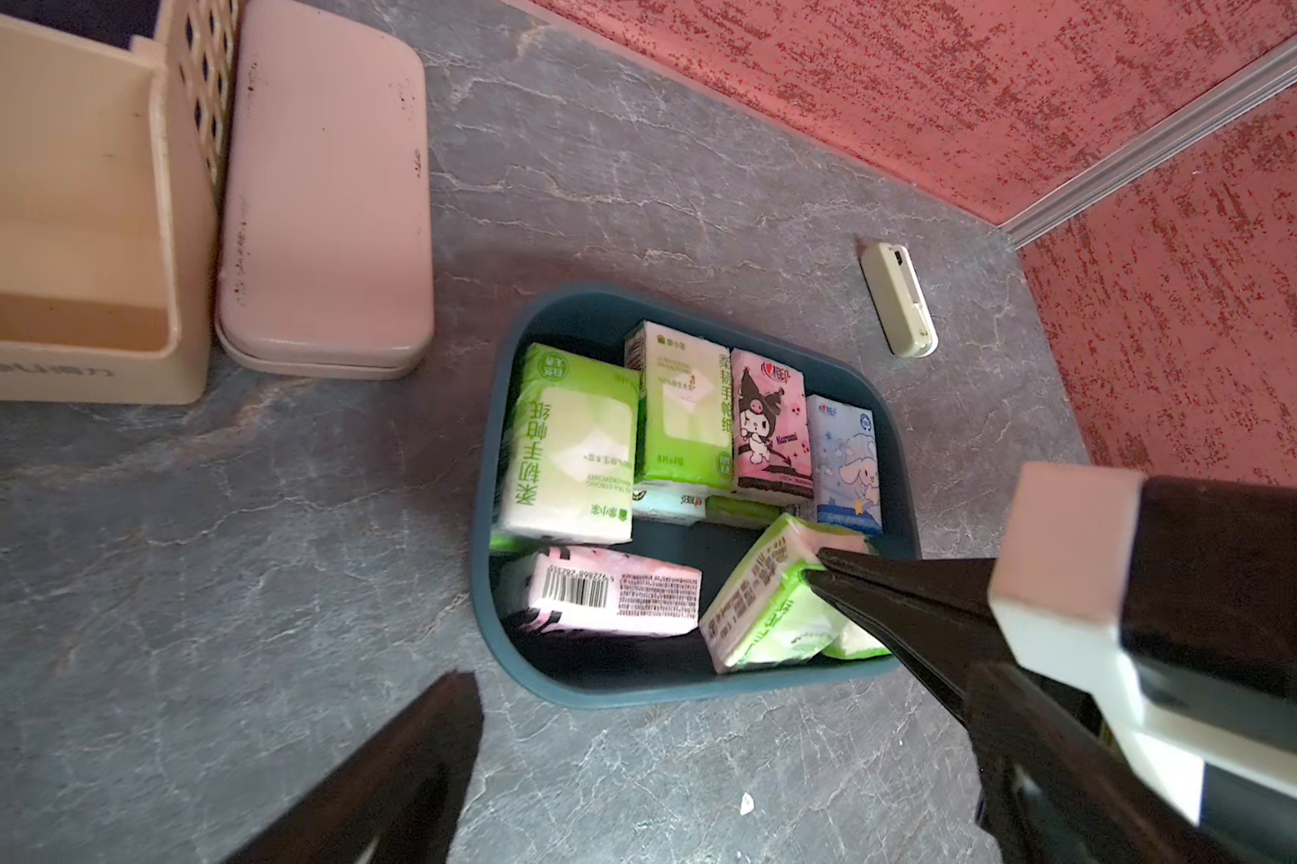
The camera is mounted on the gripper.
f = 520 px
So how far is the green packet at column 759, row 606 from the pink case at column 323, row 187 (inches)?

9.6 in

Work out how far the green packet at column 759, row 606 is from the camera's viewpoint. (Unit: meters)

0.207 m

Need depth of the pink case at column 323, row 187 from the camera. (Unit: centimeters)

21.6 cm

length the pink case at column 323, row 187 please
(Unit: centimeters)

16.4 cm

